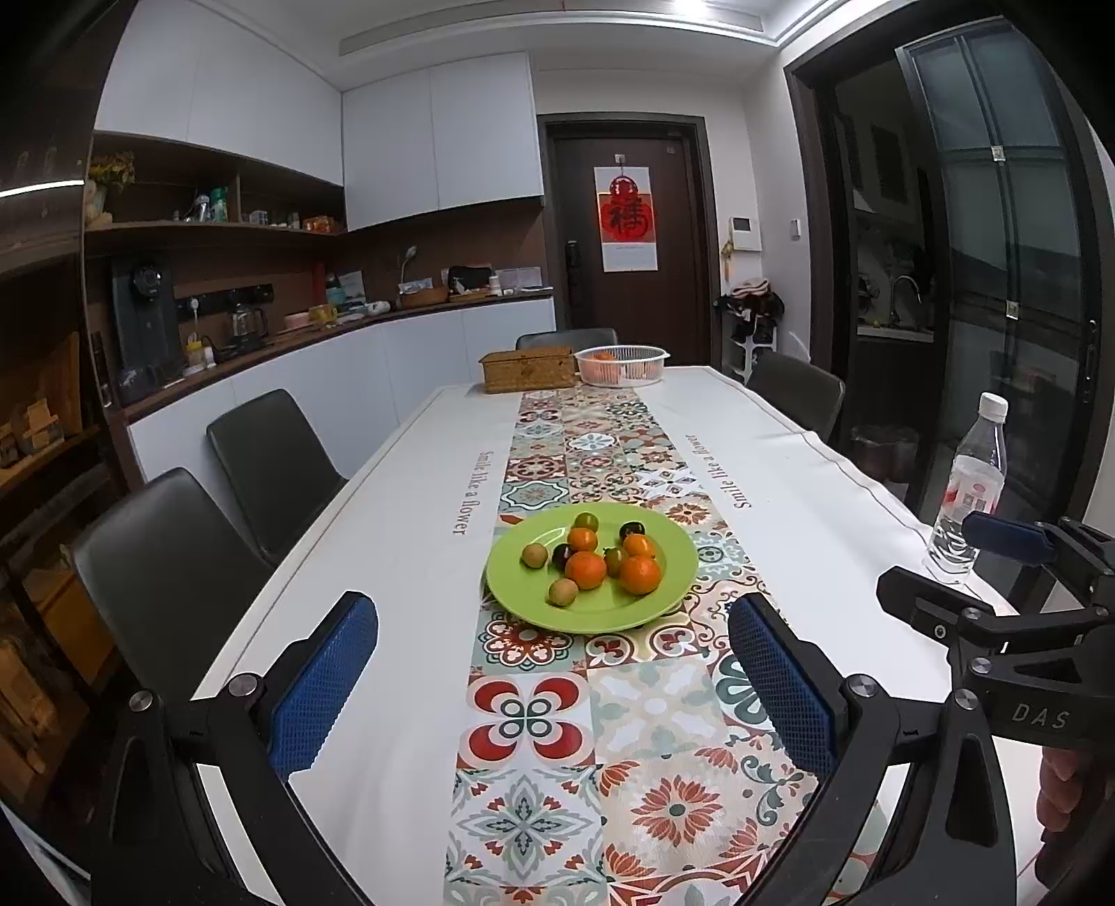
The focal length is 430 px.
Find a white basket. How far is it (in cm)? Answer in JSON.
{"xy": [633, 366], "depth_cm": 108.3}
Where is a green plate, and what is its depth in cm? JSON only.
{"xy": [605, 608], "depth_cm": 38.4}
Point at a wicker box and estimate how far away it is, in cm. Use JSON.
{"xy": [520, 369], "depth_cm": 114.7}
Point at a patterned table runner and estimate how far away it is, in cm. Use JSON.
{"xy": [625, 769], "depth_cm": 23.9}
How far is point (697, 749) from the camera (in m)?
0.244
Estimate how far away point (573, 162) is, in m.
2.025
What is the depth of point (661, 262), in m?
2.283
